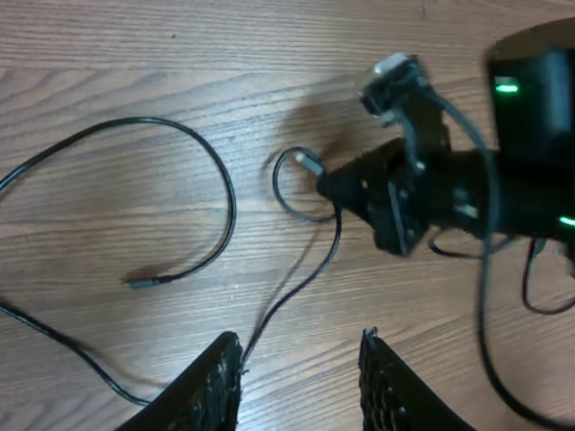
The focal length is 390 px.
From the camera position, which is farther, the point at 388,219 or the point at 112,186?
the point at 112,186

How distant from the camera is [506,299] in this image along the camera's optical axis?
0.482m

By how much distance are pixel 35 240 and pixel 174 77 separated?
182mm

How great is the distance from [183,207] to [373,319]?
23.7 centimetres

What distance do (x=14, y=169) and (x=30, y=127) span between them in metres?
0.036

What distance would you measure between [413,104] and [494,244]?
0.939 ft

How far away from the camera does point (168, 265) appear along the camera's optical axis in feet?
1.197

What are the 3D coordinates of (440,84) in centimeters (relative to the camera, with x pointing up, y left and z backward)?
(14.7, -17.1, -42.6)

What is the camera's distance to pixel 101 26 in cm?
33.2

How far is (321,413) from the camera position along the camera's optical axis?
16.69 inches

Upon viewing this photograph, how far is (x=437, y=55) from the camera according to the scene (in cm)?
42.2

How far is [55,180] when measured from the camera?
33.4 centimetres

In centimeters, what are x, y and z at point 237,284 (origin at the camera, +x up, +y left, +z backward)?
(-6.8, 4.8, -38.5)

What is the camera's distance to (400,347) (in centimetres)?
44.4

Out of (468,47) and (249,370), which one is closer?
(249,370)

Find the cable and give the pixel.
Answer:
(230, 190)

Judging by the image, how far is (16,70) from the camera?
1.048 ft

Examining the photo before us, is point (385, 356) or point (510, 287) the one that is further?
point (510, 287)
